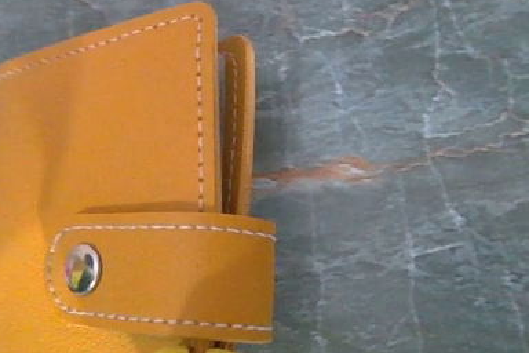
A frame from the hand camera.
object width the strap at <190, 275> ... 2.1 cm.
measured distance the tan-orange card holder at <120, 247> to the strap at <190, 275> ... 1.5 cm.
